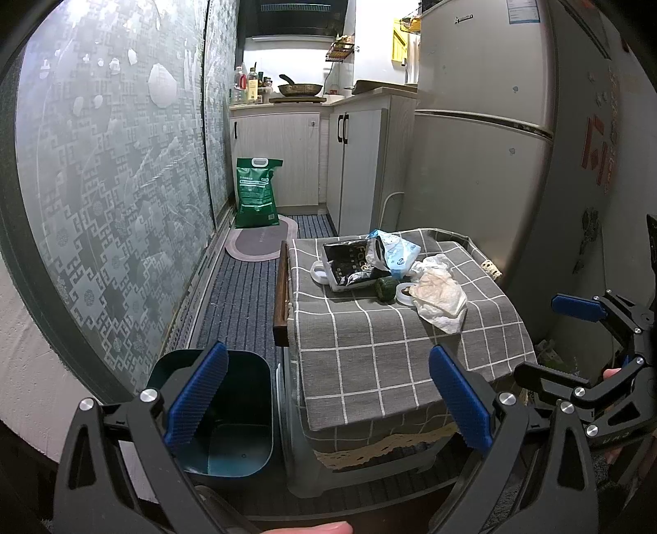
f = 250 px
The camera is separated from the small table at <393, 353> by 22 cm.
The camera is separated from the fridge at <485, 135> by 31 cm.
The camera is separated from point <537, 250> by 31 cm.
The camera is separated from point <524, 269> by 33 cm.
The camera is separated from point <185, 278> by 76 cm.
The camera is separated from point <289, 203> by 158 cm.
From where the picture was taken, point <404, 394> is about 20 cm away.
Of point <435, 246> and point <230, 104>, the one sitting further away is point <230, 104>.
